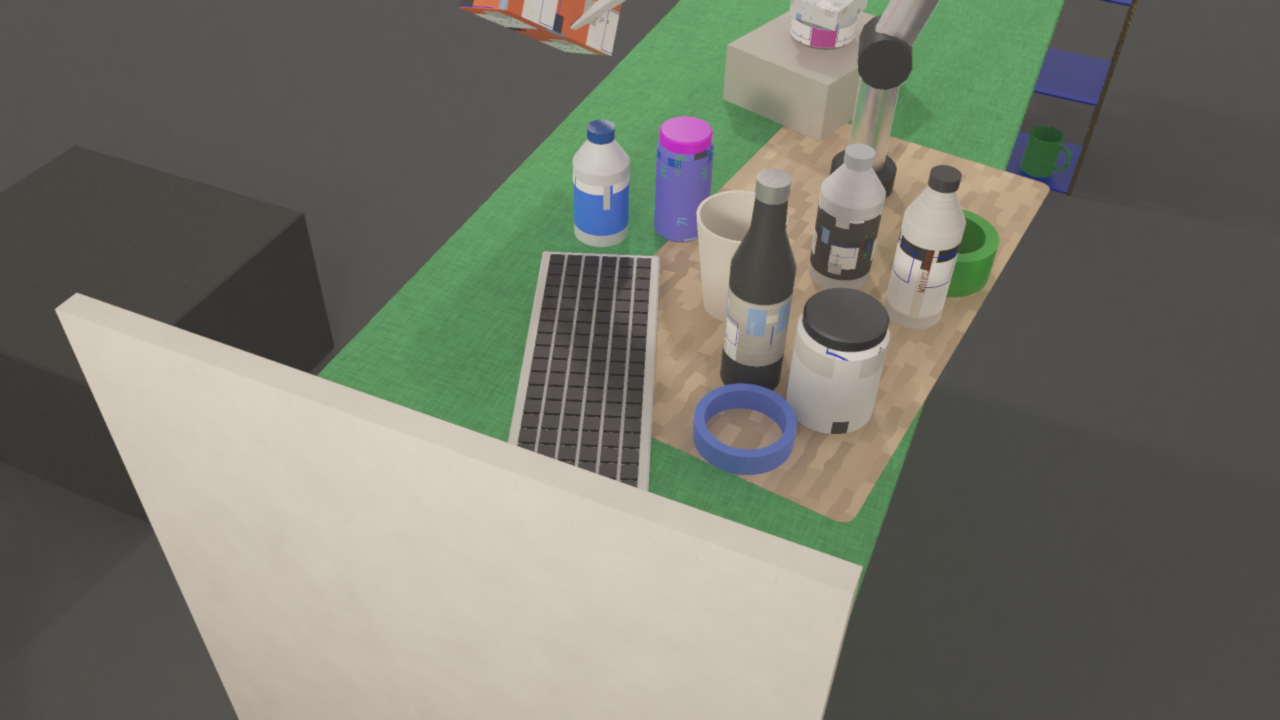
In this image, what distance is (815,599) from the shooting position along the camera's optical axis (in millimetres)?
615

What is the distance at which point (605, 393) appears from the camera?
103.8 cm

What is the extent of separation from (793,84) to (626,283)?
16.35 inches

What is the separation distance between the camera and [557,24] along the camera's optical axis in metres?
1.216

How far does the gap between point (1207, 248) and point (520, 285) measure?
6.965 feet

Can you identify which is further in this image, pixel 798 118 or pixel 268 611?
pixel 798 118

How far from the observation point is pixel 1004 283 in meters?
2.535

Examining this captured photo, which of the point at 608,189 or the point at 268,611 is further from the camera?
the point at 608,189

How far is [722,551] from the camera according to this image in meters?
0.622

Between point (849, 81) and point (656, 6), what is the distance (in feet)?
7.707

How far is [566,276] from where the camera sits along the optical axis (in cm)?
116.4

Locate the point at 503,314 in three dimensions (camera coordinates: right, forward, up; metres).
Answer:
(-0.144, 1.143, 0.048)

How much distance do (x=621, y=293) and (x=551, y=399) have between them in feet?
0.562

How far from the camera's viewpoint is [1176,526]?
6.593 feet

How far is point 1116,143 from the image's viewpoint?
9.865 feet

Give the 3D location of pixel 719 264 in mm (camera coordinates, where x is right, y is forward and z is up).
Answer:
(79, 1083, 95)

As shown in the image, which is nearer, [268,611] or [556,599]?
[556,599]
